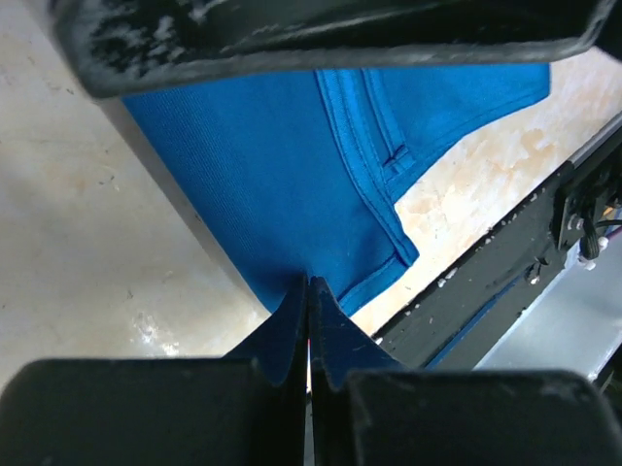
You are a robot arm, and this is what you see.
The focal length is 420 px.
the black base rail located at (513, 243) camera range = 0.293 m
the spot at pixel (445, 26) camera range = 0.062 m
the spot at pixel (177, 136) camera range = 0.116 m
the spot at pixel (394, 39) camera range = 0.063 m
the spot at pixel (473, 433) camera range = 0.030 m
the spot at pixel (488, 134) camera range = 0.221 m
